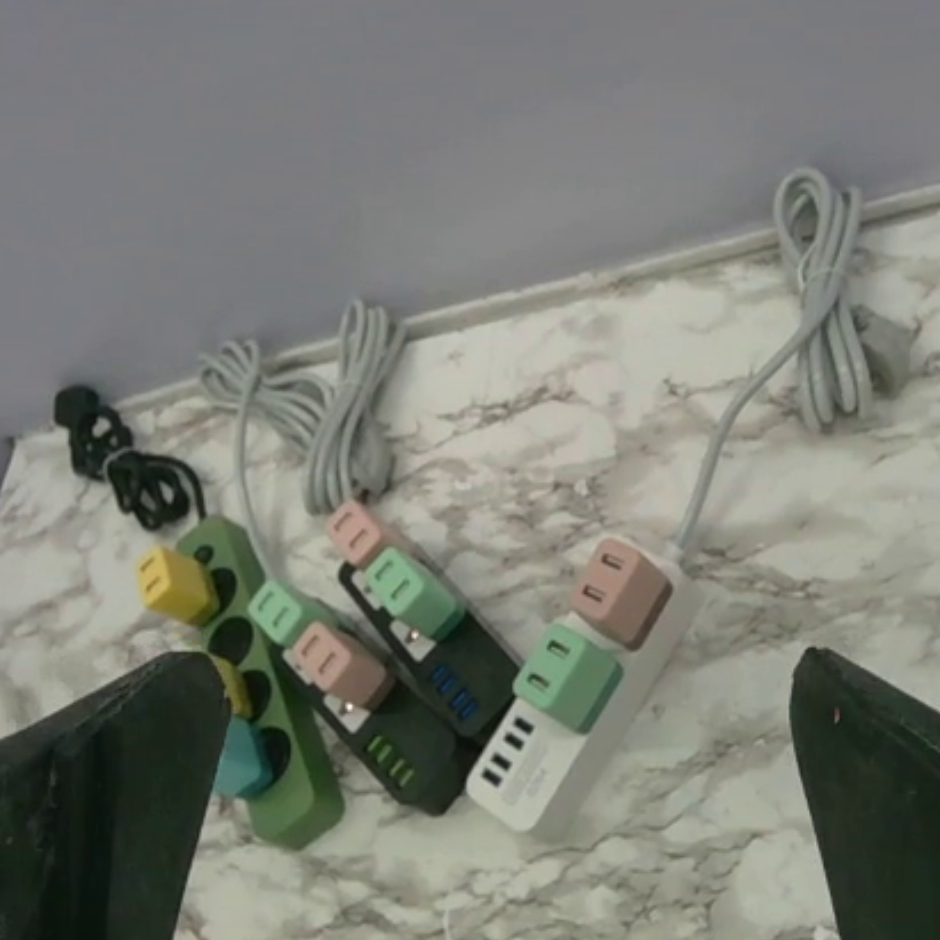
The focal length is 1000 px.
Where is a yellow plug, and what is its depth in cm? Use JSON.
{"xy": [177, 591], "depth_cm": 62.5}
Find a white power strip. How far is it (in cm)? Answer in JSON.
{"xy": [540, 762], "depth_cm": 50.4}
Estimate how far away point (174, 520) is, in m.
0.762
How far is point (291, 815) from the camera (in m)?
0.563
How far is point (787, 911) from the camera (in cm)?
45.1
